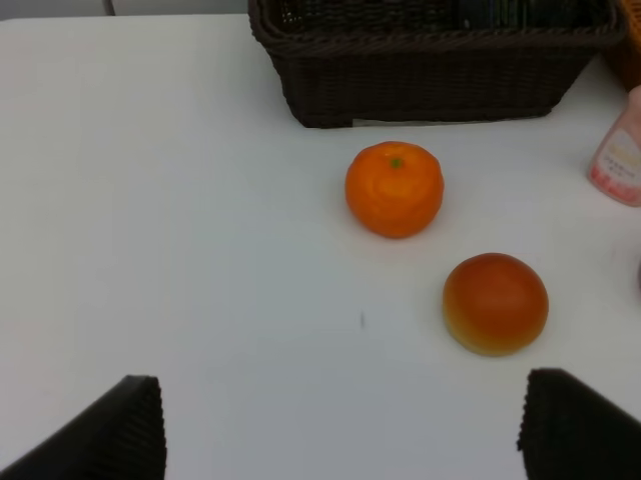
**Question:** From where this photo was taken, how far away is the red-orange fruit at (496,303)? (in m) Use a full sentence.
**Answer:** The red-orange fruit at (496,303) appears at a camera distance of 0.355 meters.

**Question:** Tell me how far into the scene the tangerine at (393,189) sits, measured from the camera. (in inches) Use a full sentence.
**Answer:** The range from the camera to the tangerine at (393,189) is 16.2 inches.

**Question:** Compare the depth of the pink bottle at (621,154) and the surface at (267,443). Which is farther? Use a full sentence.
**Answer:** Ranking the pink bottle at (621,154) and the surface at (267,443) by depth, the farther comes out as the pink bottle at (621,154).

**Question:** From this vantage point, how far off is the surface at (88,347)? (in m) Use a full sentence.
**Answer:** The camera is separated from the surface at (88,347) by 0.379 meters.

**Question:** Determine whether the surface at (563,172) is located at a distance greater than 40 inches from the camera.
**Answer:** no

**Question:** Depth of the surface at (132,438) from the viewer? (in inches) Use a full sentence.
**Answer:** In camera coordinates, the surface at (132,438) has a depth of 4.1 inches.

